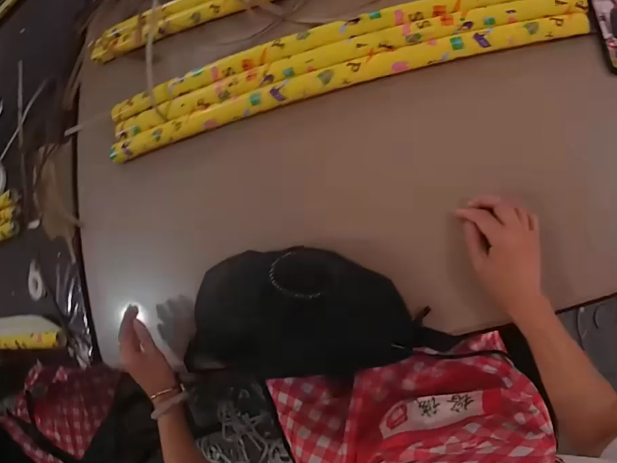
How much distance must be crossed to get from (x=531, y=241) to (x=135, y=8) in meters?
0.714

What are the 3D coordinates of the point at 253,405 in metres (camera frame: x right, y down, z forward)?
(-0.216, 0.605, 1.379)

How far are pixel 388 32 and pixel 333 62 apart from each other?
0.077m

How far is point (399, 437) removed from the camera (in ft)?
1.570

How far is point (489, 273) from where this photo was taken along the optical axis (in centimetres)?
41.7

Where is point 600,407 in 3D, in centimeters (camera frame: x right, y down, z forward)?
(27.8, 19.2, 32.1)

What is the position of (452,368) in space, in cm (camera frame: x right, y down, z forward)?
(19.7, 20.2, 55.7)

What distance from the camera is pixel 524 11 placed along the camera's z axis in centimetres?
40.6

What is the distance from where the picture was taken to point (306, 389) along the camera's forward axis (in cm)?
65.2

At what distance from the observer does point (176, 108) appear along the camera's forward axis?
0.558m

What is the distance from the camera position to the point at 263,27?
0.552 metres

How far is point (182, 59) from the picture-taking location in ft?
2.002

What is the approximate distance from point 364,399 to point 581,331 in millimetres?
862

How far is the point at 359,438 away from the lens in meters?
0.532

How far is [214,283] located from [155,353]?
0.409ft

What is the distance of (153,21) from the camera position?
23.34 inches
